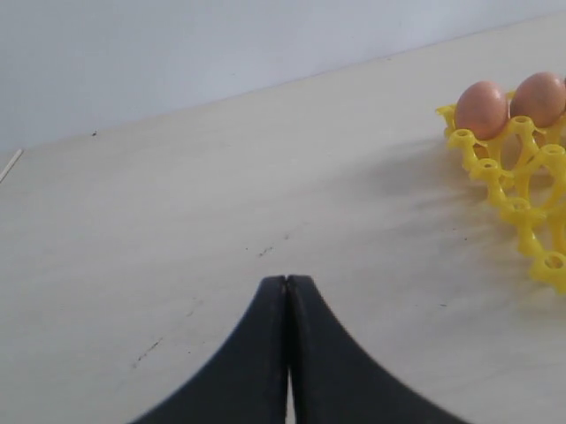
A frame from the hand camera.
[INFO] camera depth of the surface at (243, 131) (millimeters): 566
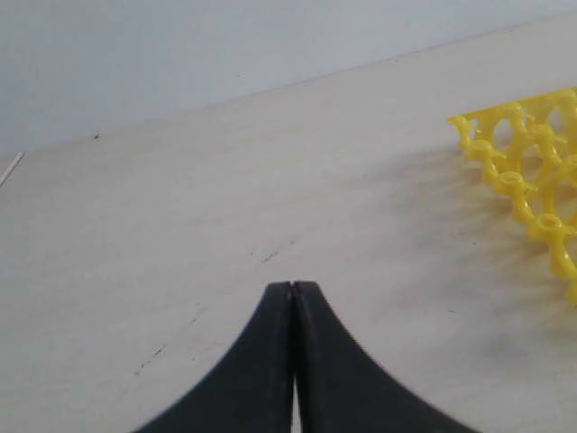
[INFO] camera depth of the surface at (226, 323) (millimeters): 325
